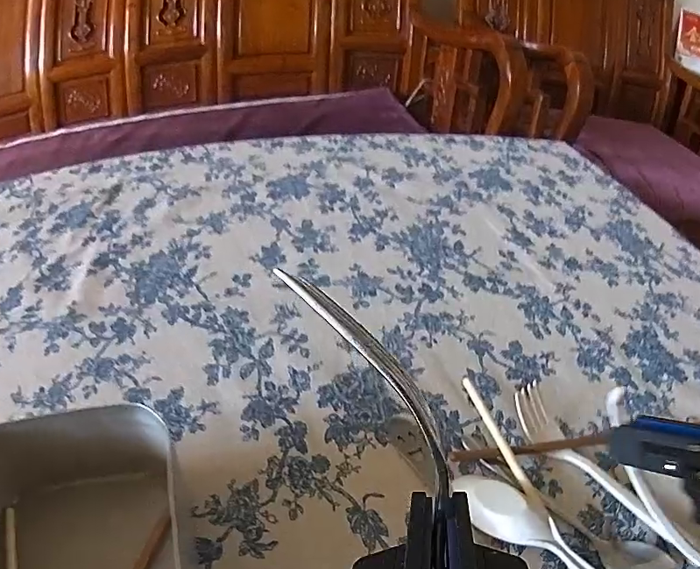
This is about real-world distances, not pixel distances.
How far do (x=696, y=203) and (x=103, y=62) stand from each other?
1.346 metres

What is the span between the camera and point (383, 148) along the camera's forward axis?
67.0cm

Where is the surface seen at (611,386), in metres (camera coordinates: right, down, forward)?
(0.179, 0.067, 0.335)

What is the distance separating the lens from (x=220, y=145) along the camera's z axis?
2.150ft

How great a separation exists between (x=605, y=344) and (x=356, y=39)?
109.3 cm

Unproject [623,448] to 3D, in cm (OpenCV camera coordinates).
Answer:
(12.3, 7.2, 21.3)

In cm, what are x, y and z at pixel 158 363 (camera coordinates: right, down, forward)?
(-12.9, 4.8, 34.1)

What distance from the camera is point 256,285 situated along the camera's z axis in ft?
1.356

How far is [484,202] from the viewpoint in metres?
0.556

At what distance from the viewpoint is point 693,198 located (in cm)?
91.7

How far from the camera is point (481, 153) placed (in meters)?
0.684

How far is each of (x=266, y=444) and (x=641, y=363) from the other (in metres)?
0.275

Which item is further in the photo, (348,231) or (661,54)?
(661,54)

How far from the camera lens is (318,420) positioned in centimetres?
30.5

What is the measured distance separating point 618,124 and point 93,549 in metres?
1.478

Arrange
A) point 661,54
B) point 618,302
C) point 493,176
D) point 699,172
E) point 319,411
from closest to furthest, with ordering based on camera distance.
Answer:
point 319,411 < point 618,302 < point 493,176 < point 699,172 < point 661,54

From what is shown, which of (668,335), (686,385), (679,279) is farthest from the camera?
(679,279)

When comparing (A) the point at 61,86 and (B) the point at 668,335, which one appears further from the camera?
(A) the point at 61,86

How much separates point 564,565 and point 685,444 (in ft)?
0.306

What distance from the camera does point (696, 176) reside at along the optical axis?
3.337 feet

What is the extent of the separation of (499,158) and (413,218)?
23.2 centimetres

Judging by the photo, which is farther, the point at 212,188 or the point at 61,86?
the point at 61,86

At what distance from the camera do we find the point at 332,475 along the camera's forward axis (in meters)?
0.274
